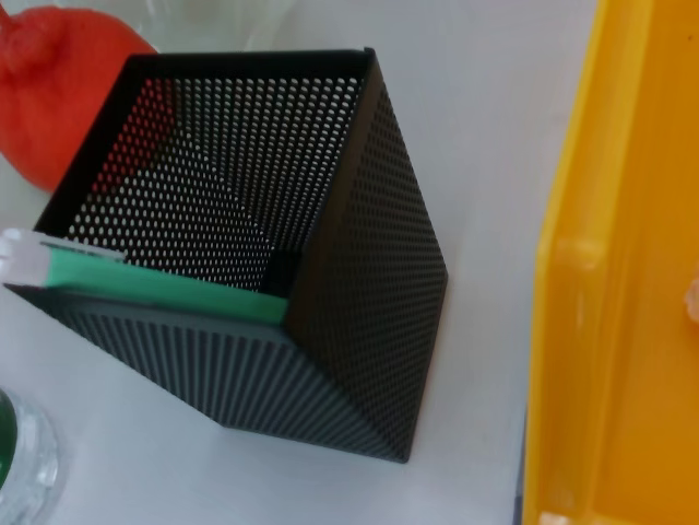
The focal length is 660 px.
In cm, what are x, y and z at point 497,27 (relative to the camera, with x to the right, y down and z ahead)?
(6.2, -10.5, 29.5)

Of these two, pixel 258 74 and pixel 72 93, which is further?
pixel 72 93

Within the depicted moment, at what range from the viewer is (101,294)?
0.466 ft

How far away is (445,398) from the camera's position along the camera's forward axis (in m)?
0.22

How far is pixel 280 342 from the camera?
13.2 centimetres

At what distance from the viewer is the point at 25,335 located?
0.935 feet

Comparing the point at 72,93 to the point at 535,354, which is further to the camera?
the point at 72,93

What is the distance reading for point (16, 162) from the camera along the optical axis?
291mm

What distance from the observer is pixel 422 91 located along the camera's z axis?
28.9cm

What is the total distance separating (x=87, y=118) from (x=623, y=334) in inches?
8.80

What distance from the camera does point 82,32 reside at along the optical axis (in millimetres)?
281

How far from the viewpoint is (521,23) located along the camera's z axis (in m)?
0.29

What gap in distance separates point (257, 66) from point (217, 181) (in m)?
0.06

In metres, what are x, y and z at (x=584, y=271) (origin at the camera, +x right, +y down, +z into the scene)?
(0.036, 0.001, 0.106)

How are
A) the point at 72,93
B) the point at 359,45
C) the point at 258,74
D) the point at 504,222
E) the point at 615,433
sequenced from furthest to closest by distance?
the point at 359,45
the point at 72,93
the point at 504,222
the point at 615,433
the point at 258,74

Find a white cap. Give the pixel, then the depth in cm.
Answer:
(26, 260), 13.8 cm

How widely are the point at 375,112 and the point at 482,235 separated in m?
0.10

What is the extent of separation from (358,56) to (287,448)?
0.442 ft
